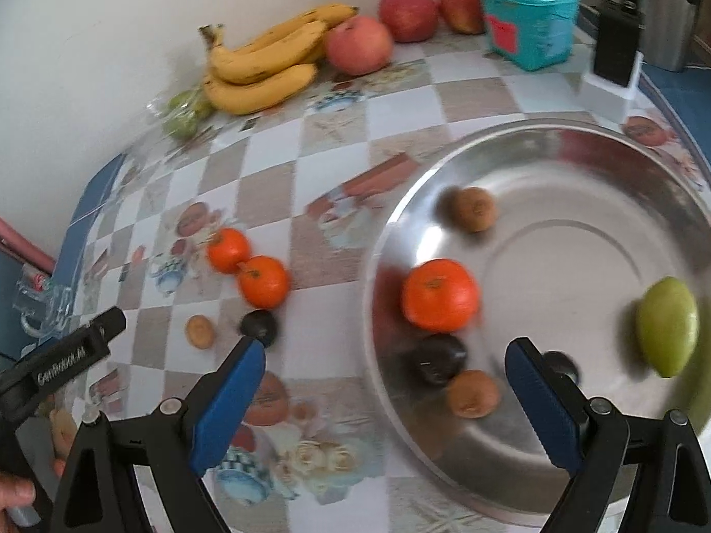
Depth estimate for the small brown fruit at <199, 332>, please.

Roughly 7.8 in from the viewpoint.

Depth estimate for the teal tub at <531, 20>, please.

Roughly 7.7 in from the viewpoint.

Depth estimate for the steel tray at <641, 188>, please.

Roughly 6.1 in from the viewpoint.

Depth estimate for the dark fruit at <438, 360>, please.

Roughly 5.9 in from the viewpoint.

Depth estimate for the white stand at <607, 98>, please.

Roughly 7.4 in from the viewpoint.

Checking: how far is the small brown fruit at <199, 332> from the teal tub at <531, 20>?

Straight line: 14.6 in.

